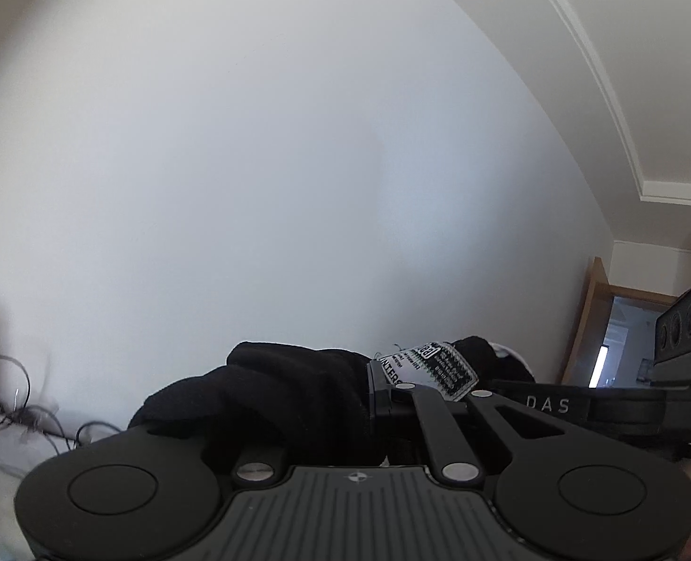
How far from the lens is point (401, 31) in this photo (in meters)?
0.894

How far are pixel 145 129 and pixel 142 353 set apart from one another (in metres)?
0.480

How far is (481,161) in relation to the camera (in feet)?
3.725

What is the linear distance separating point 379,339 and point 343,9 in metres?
0.973

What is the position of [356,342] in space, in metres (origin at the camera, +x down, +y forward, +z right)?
(0.169, 0.961, 0.030)

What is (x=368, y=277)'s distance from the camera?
3.121 ft

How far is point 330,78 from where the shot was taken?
0.807 metres

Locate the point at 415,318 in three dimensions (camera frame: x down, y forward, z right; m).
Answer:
(0.115, 1.062, 0.213)

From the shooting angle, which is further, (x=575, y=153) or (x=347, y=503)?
(x=575, y=153)

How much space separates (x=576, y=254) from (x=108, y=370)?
2.113m

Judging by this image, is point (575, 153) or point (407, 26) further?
point (575, 153)

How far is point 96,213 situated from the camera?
1.916 ft

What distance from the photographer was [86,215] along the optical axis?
1.875ft

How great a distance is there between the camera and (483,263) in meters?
1.205

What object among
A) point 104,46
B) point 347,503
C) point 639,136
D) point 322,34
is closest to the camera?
point 347,503

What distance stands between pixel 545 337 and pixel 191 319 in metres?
1.610

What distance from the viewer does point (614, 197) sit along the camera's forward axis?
65.29 inches

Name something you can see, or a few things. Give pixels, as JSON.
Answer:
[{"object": "black garment", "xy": [278, 399]}, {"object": "white care label", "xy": [430, 367]}]
